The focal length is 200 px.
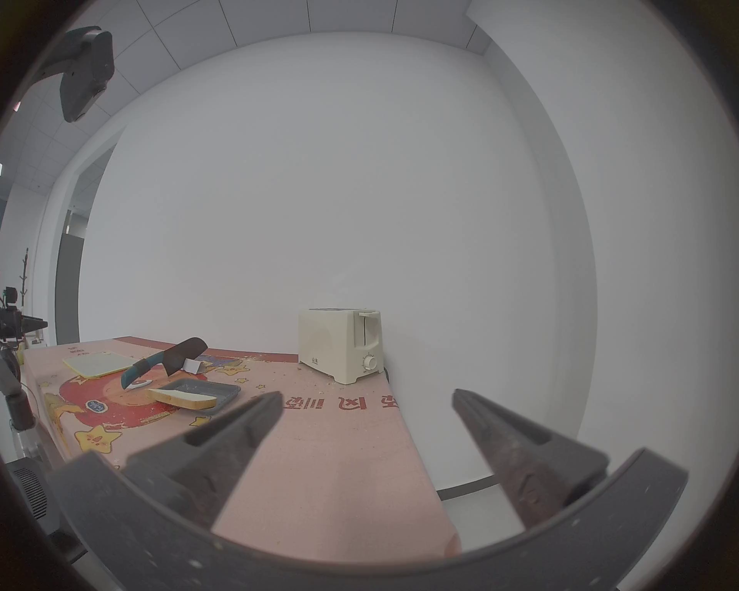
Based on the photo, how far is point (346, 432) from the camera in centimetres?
24.3

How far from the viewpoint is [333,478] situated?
0.525 ft

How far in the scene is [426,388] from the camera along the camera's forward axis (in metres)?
0.672

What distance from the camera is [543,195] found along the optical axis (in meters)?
0.742

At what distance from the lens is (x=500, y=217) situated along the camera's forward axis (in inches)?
28.41

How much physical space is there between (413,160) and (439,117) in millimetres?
341

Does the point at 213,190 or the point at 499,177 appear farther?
the point at 499,177

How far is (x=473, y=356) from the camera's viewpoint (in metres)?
0.689

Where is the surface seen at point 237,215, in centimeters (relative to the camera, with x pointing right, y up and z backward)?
(-50.4, 30.3, -65.2)

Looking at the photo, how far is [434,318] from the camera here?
68.5 centimetres

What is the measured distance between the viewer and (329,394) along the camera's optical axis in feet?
1.180

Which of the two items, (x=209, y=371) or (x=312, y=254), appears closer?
(x=209, y=371)

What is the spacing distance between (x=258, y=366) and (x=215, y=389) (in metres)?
0.182

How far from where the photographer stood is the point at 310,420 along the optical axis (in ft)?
0.880

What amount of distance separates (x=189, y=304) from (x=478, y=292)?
1.127m

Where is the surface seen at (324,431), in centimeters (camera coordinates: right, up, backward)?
(-6.2, -19.2, -24.3)

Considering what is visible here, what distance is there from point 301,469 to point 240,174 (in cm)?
94.3

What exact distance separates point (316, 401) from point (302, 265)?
1.521 feet

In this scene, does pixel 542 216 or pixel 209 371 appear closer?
pixel 209 371

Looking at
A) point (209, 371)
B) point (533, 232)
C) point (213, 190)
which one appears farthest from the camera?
point (533, 232)

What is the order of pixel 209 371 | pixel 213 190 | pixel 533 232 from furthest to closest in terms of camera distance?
1. pixel 533 232
2. pixel 213 190
3. pixel 209 371

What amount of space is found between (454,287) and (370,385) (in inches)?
18.75

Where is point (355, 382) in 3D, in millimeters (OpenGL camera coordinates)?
(-29, -197, -426)
